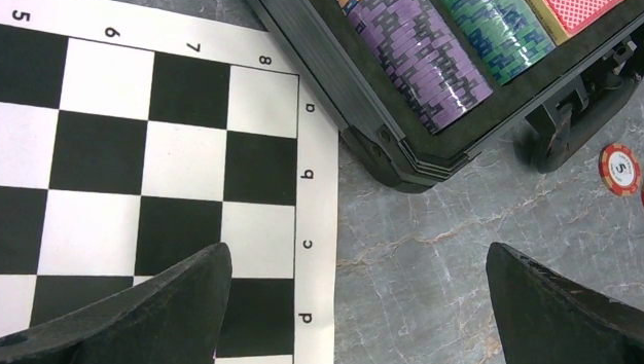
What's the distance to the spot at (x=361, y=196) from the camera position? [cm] ~24.7cm
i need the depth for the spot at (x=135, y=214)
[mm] ~212mm
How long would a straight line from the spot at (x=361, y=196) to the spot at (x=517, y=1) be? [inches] ~5.0in
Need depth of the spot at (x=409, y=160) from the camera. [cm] ~19.9cm
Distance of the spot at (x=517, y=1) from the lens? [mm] ~215mm
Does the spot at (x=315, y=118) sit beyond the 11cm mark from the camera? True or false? true
